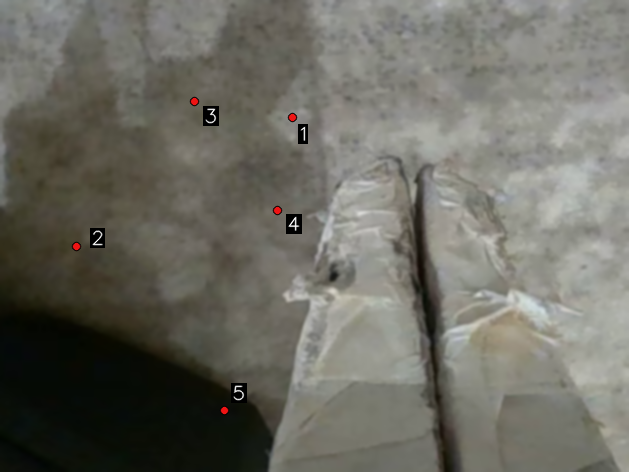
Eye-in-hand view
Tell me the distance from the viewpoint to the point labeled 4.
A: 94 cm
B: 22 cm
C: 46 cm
C
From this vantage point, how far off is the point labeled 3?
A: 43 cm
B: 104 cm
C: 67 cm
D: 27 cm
A
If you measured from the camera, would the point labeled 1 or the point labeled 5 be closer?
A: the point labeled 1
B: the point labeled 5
A
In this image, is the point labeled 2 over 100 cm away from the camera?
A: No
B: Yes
A
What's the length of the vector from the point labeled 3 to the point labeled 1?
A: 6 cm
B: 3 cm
A
